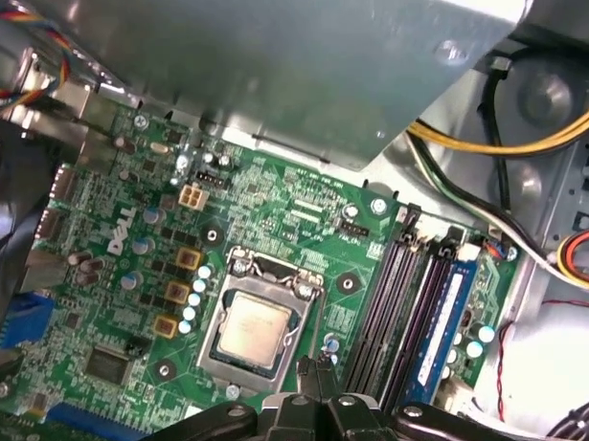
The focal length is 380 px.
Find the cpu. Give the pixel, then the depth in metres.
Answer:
(254, 329), 0.192 metres

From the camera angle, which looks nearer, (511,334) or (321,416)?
(321,416)

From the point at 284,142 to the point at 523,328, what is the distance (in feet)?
0.54

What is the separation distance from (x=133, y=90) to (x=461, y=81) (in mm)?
179

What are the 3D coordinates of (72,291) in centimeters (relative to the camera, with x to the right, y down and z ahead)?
(-11.8, 3.8, 19.9)

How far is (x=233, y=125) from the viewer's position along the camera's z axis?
0.20 metres

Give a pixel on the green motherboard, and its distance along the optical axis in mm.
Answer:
(303, 199), 200 mm

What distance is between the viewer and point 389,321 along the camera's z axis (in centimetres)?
19.4

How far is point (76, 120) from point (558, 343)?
10.78 inches

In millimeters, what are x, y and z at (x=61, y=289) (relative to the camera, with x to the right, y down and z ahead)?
(-124, 37, 199)

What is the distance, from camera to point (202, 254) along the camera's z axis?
0.20 metres

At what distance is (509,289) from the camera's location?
0.676 feet

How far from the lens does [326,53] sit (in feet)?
0.29

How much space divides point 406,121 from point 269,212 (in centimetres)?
10.2

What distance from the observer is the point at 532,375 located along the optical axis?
20.5 centimetres

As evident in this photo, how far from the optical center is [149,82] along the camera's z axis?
176 millimetres

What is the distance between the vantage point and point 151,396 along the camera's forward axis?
197 millimetres

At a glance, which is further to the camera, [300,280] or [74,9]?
[300,280]

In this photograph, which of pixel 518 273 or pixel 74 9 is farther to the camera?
pixel 518 273
